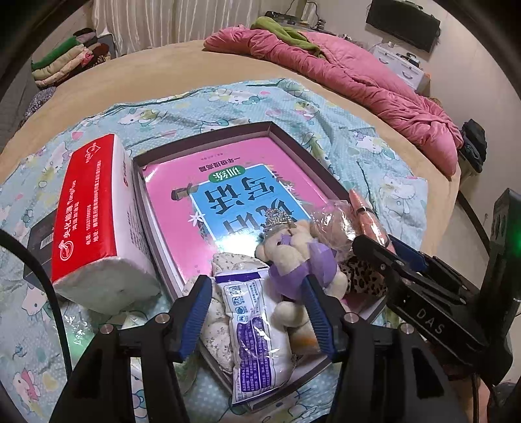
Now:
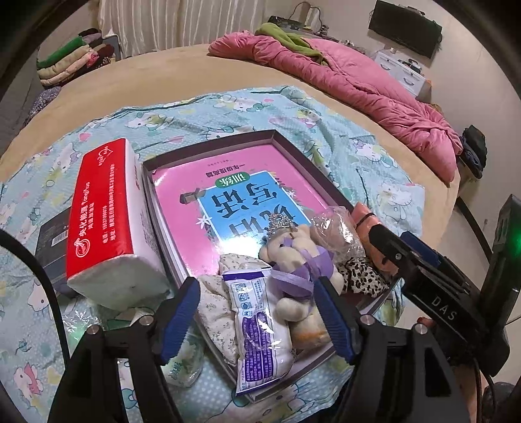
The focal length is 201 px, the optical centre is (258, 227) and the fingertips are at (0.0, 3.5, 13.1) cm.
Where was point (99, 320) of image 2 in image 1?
[89, 325]
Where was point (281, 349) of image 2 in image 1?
[279, 358]
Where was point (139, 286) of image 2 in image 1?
[128, 289]
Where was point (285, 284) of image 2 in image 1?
[283, 286]
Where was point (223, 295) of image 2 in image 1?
[216, 298]
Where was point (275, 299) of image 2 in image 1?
[273, 302]
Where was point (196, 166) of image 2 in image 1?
[188, 161]
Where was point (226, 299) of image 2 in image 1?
[220, 302]
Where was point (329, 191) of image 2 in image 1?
[330, 185]
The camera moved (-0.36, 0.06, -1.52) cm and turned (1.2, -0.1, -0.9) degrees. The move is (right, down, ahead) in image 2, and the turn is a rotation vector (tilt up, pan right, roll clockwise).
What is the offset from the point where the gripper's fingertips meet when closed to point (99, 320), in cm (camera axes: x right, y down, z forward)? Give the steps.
Match in image 1: (89, 325)
Lens distortion: too large to triangulate
Estimated depth ≈ 15.0 cm
Right of the camera ≈ -17.5 cm
Down from the camera ≈ 10.2 cm
Offset = (right, down, depth) - fingertips = (-17.5, 10.2, 15.0) - (0.0, 3.5, 13.1) = (-17.5, 6.7, 1.9) cm
If I closed now, would that point be between the fingertips? no
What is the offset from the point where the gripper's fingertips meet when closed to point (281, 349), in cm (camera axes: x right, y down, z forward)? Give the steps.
Match in image 1: (279, 358)
Lens distortion: too large to triangulate
Estimated depth ≈ 12.6 cm
Right of the camera ≈ 1.6 cm
Down from the camera ≈ 8.9 cm
Offset = (right, down, depth) - fingertips = (1.6, 8.9, 12.6) - (0.0, 3.5, 13.1) = (1.6, 5.4, -0.5) cm
If I closed now, would that point be between the fingertips? no
